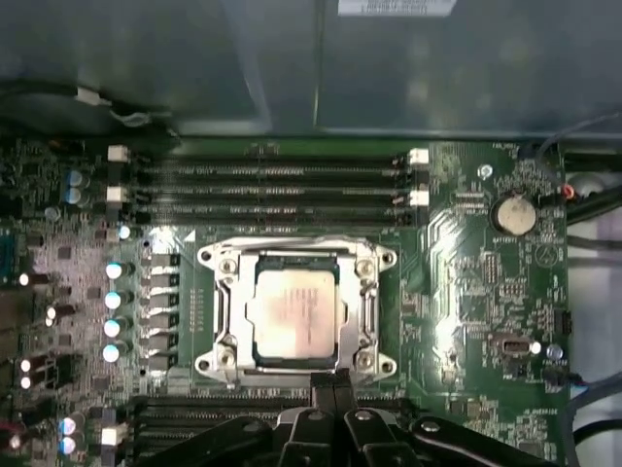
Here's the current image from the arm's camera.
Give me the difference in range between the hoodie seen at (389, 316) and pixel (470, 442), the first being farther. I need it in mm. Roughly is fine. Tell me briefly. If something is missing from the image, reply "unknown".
unknown
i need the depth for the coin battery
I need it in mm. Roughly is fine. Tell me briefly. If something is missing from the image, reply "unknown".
The depth at the coin battery is 197 mm.
